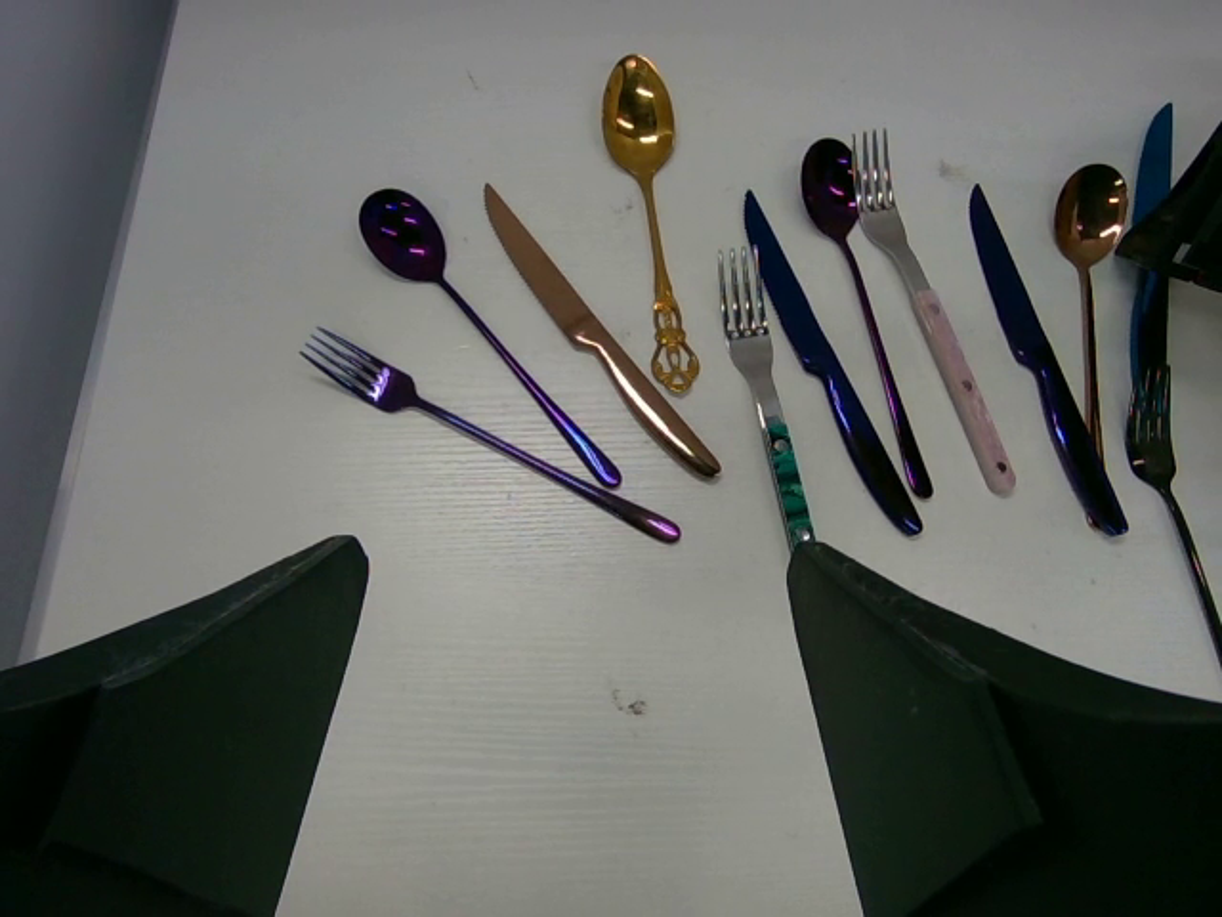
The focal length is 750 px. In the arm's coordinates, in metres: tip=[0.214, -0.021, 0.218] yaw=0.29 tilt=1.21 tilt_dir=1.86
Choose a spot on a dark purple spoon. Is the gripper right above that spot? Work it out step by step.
Dark purple spoon: at (401, 230)
Spot straight below the gripper: (586, 652)
Gap right in the picture ≈ -0.101 m
Gap up in the picture ≈ 0.218 m
Picture right, in the arm's axes = (cos(yaw), sin(yaw)) = (cos(0.29), sin(0.29)) = (0.958, 0.286)
Picture up, in the arm's axes = (-sin(yaw), cos(yaw)) = (-0.286, 0.958)
Move = gap right × picture right + gap up × picture up = -0.101 × (0.958, 0.286) + 0.218 × (-0.286, 0.958) = (-0.159, 0.180) m
Target = tip + move = (0.214, -0.021) + (-0.159, 0.180) = (0.055, 0.159) m
Distance to move = √((-0.159)² + 0.180²) = 0.240 m
Lined up (within 0.02 m)? 0.240 ≥ 0.02, so no
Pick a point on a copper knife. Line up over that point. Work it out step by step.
Copper knife: at (566, 306)
Spot straight below the gripper: (586, 652)
Gap right in the picture ≈ -0.013 m
Gap up in the picture ≈ 0.182 m
Picture right, in the arm's axes = (cos(yaw), sin(yaw)) = (cos(0.29), sin(0.29)) = (0.958, 0.286)
Picture up, in the arm's axes = (-sin(yaw), cos(yaw)) = (-0.286, 0.958)
Move = gap right × picture right + gap up × picture up = -0.013 × (0.958, 0.286) + 0.182 × (-0.286, 0.958) = (-0.065, 0.171) m
Target = tip + move = (0.214, -0.021) + (-0.065, 0.171) = (0.149, 0.150) m
Distance to move = √((-0.065)² + 0.171²) = 0.183 m
Lined up before the move (within 0.02 m)? 0.183 ≥ 0.02, so no
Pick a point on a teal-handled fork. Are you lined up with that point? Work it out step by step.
Teal-handled fork: at (745, 319)
Spot straight below the gripper: (586, 652)
Gap right in the picture ≈ 0.084 m
Gap up in the picture ≈ 0.176 m
Picture right, in the arm's axes = (cos(yaw), sin(yaw)) = (cos(0.29), sin(0.29)) = (0.958, 0.286)
Picture up, in the arm's axes = (-sin(yaw), cos(yaw)) = (-0.286, 0.958)
Move = gap right × picture right + gap up × picture up = 0.084 × (0.958, 0.286) + 0.176 × (-0.286, 0.958) = (0.030, 0.193) m
Target = tip + move = (0.214, -0.021) + (0.030, 0.193) = (0.244, 0.172) m
Distance to move = √(0.030² + 0.193²) = 0.195 m
Lined up (within 0.02 m)? 0.195 ≥ 0.02, so no
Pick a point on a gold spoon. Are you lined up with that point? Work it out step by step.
Gold spoon: at (638, 115)
Spot straight below the gripper: (586, 652)
Gap right in the picture ≈ 0.026 m
Gap up in the picture ≈ 0.294 m
Picture right, in the arm's axes = (cos(yaw), sin(yaw)) = (cos(0.29), sin(0.29)) = (0.958, 0.286)
Picture up, in the arm's axes = (-sin(yaw), cos(yaw)) = (-0.286, 0.958)
Move = gap right × picture right + gap up × picture up = 0.026 × (0.958, 0.286) + 0.294 × (-0.286, 0.958) = (-0.059, 0.289) m
Target = tip + move = (0.214, -0.021) + (-0.059, 0.289) = (0.155, 0.268) m
Distance to move = √((-0.059)² + 0.289²) = 0.295 m
Lined up (within 0.02 m)? 0.295 ≥ 0.02, so no
